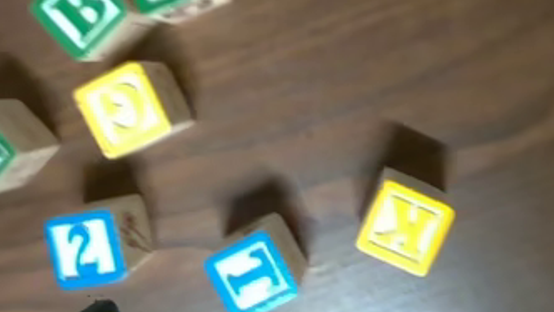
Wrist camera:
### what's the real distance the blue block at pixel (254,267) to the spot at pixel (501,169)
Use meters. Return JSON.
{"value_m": 0.114}

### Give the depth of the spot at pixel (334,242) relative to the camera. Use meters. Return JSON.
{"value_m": 0.245}

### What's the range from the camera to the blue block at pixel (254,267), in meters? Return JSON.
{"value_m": 0.221}

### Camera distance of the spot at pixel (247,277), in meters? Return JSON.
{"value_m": 0.222}

